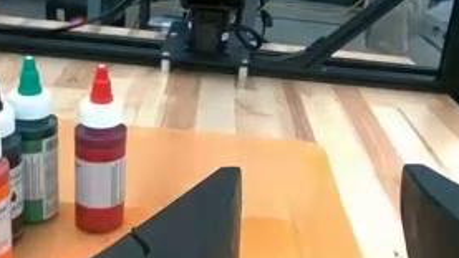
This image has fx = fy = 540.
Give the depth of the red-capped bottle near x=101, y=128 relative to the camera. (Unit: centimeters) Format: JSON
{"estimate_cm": 35.4}
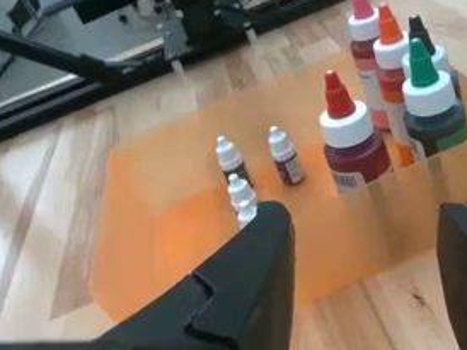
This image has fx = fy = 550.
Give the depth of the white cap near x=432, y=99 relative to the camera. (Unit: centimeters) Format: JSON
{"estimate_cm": 29.5}
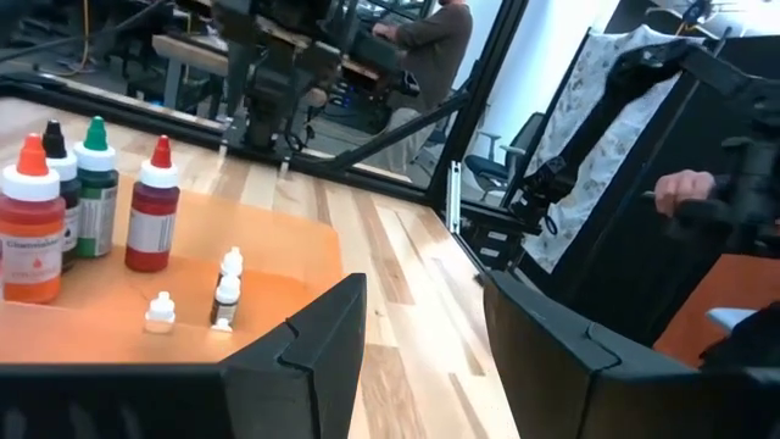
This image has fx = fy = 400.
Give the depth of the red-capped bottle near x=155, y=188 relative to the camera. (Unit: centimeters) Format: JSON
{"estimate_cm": 31.6}
